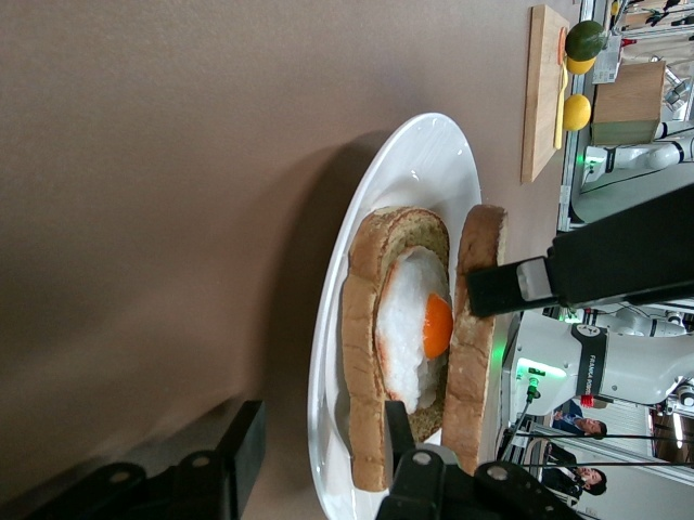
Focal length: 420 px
distance from camera to pixel 64,465?
Answer:
It's roughly 106 mm from the lens.
Say the depth of pixel 218,468.
Answer:
Roughly 112 mm.
For my depth test, please say which of pixel 565,294 and pixel 81,128 is the farther object.
Answer:
I'd go with pixel 565,294.
quick q: pixel 115,229 farther from cam than pixel 407,55?
Answer:
No
Check whether the distance from the camera to pixel 164,148 is below 50 mm.
Answer:
No
